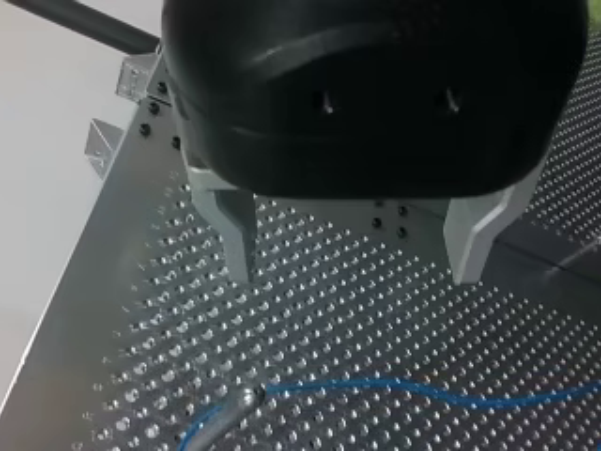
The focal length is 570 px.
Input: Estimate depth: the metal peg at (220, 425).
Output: 0.290 m
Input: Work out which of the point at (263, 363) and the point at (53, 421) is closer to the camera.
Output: the point at (53, 421)
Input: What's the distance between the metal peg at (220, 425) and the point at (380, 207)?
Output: 0.354 m
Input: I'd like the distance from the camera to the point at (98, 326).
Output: 0.409 m
